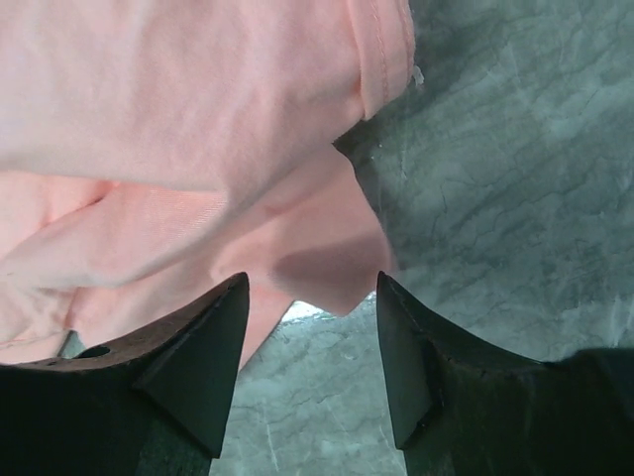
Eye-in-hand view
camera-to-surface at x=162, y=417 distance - 7.3 cm
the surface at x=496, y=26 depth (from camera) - 13.2 cm
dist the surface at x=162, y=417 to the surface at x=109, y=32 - 12.0 cm
